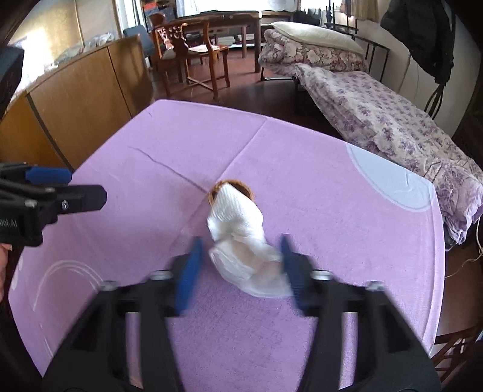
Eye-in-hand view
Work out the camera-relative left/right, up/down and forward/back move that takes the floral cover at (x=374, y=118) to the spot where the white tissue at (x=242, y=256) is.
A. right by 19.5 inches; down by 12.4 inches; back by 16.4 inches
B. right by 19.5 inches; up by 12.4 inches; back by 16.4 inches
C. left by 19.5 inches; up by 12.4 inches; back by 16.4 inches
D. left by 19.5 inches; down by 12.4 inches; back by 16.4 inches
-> D
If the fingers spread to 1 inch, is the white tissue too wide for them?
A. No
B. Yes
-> B
